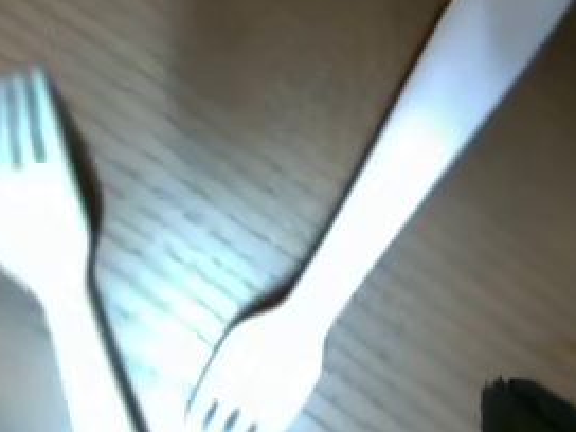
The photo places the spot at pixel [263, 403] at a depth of 186 mm.
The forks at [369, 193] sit 170 mm from the camera.
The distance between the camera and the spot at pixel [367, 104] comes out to 167 mm.
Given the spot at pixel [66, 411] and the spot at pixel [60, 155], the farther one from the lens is the spot at pixel [66, 411].
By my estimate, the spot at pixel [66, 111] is 170 mm from the camera.
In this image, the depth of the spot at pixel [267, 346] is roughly 180 mm.
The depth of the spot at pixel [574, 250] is 176 mm.
